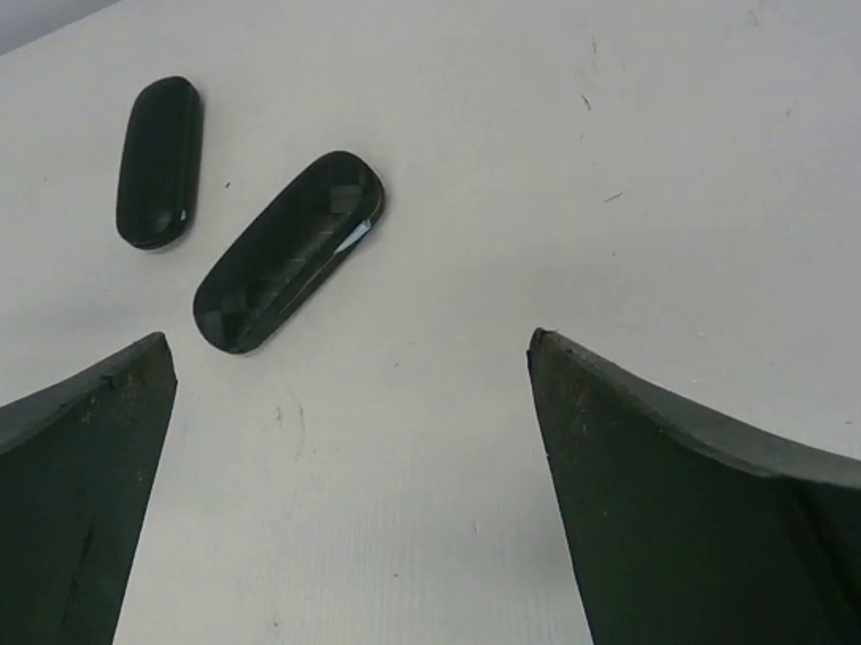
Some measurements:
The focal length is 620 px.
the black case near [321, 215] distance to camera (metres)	0.411
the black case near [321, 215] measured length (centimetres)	16.0
